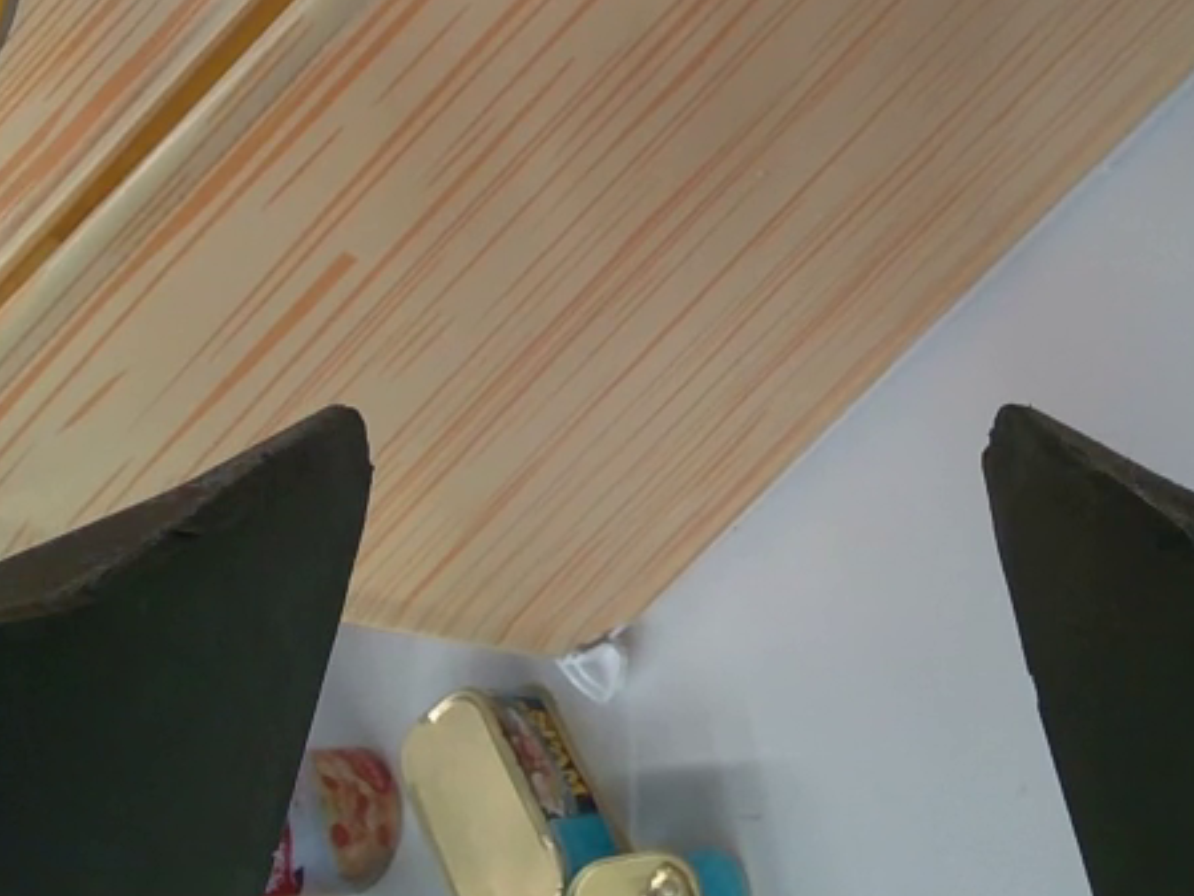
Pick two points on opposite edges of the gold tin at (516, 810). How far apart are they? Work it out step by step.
Actual size ≈ 6.4 cm
Edge pixels: (435, 846), (586, 779)
Size in the image = sqrt((586 - 435)^2 + (846 - 779)^2) = 165 px
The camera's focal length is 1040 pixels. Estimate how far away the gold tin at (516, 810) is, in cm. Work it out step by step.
Depth = focal length * actual size / size in the image = 1040 * 6.4 / 165 = 40.3 cm
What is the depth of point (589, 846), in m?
0.41
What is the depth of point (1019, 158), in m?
0.39
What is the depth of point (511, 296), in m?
0.27
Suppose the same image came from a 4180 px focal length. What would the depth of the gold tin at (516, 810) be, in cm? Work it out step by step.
Depth = focal length * actual size / size in the image = 4180 * 6.4 / 165 = 162.1 cm
